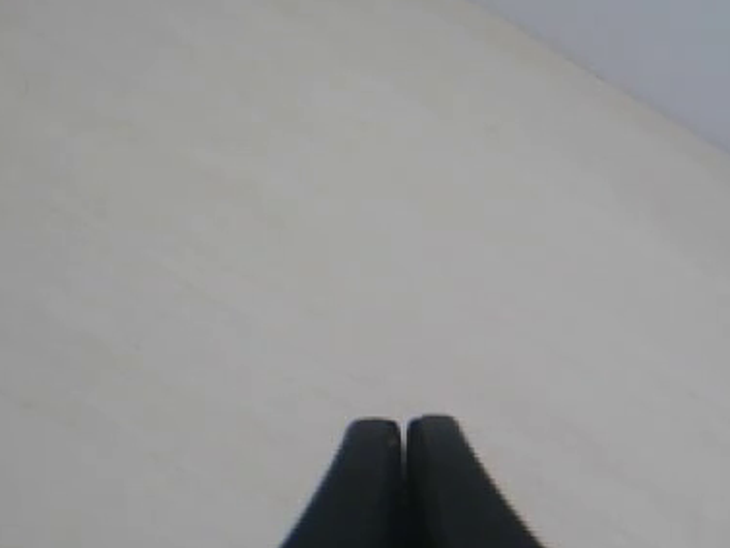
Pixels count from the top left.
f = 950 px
[request] Does the camera see the spot at pixel <256, 12> from a shorter distance than the spot at pixel <51, 481>?
[reply] no
[request] Give the 3D distance separating the spot at pixel <669, 413> and the spot at pixel <51, 481>. (Unit: millimeters)
[reply] 278mm
[request] how much behind the spot at pixel <128, 378> is the spot at pixel <669, 413>
(Unit: millimeters)
[reply] Close to 126mm.
[request] From the camera, how far is the spot at pixel <502, 508> in millimeters?
[reply] That's 94mm.
[request] If I'm looking through this camera, how far away is the spot at pixel <343, 308> in millimeters?
[reply] The depth is 378mm.
